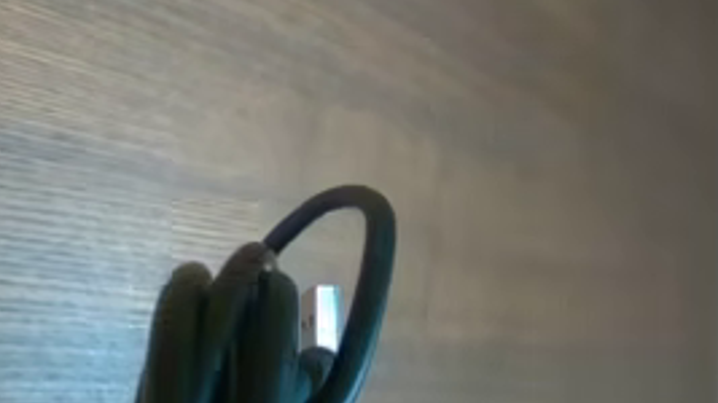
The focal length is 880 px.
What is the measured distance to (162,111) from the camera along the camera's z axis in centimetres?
29.9

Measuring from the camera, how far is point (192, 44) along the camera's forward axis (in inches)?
12.27

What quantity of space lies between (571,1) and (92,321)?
0.40m

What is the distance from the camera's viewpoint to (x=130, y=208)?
0.935ft

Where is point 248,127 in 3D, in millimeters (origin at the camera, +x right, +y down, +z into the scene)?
(-43, -28, 334)

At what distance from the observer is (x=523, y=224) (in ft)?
1.70

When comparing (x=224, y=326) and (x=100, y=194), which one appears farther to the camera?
(x=100, y=194)

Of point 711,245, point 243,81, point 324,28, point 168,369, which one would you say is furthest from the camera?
point 711,245

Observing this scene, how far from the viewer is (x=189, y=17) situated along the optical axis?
0.31m

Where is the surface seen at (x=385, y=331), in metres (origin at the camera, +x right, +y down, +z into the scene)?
(0.011, 0.060, 0.405)

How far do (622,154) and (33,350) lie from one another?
477 mm

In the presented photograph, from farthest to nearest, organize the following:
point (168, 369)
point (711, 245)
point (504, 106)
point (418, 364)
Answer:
point (711, 245), point (504, 106), point (418, 364), point (168, 369)

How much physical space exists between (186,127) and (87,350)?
88mm

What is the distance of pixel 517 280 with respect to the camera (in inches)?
20.13

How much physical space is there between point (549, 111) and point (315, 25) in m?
0.22

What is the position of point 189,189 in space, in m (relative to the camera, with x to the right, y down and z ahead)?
(-0.061, -0.004, 0.308)

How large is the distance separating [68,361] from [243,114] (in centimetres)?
11.9

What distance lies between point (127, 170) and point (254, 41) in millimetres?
82

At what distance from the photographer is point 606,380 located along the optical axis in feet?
2.00

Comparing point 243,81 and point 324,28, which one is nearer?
point 243,81

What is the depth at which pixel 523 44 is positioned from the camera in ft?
1.72

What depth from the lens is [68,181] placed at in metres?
0.27

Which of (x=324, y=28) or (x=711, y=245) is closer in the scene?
(x=324, y=28)
